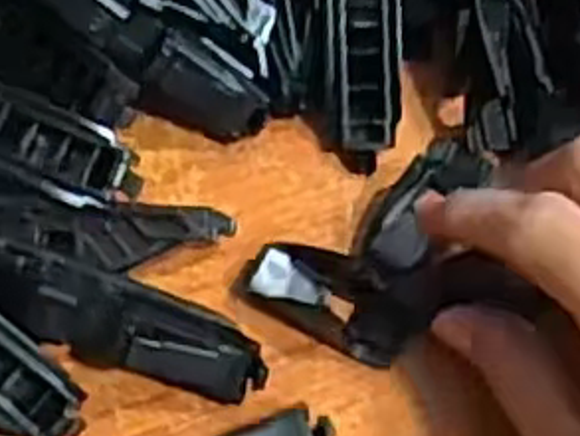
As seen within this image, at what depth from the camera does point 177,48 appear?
1.020ft

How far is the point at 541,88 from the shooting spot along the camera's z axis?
12.52 inches

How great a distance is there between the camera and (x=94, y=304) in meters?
0.299

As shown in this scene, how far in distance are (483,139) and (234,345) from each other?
0.087 metres

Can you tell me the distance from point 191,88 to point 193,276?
0.048 meters

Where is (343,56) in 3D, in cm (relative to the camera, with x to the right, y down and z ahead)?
(1.4, -4.2, 32.1)

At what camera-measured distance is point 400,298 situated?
0.309m

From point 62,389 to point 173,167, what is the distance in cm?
6.8

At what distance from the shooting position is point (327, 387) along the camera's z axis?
30.3 centimetres

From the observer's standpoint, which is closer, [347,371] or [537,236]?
[537,236]

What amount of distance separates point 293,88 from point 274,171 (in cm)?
2.3

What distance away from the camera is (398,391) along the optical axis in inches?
11.89

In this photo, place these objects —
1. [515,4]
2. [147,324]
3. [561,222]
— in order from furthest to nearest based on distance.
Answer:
[515,4], [147,324], [561,222]

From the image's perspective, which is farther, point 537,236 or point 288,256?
point 288,256

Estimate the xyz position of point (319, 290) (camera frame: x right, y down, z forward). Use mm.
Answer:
(7, 18, 308)

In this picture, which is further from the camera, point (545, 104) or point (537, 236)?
point (545, 104)

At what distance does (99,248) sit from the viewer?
0.304 meters

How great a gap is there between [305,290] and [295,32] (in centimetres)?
6.8

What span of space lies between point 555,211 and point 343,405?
7.6 cm

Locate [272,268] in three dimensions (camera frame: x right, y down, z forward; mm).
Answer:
(-4, 13, 309)

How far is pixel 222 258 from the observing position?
31.7 centimetres

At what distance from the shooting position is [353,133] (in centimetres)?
32.5

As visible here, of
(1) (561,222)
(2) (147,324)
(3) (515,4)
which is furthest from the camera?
(3) (515,4)
